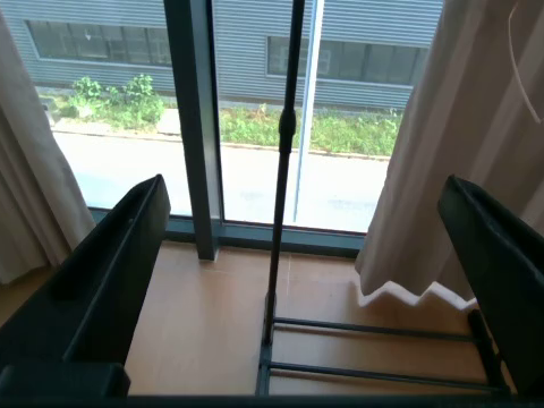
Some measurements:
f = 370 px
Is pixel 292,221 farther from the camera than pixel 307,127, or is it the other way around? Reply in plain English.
Of the pair pixel 292,221 and pixel 307,127, the one farther out is pixel 292,221.
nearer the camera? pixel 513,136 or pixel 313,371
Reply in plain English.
Of pixel 513,136 and pixel 313,371, the shallower in depth is pixel 513,136.
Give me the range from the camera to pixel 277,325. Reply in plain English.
The distance from the camera to pixel 277,325 comes out to 1.28 m.
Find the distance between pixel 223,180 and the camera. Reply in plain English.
Pixel 223,180 lies at roughly 1.41 m from the camera.
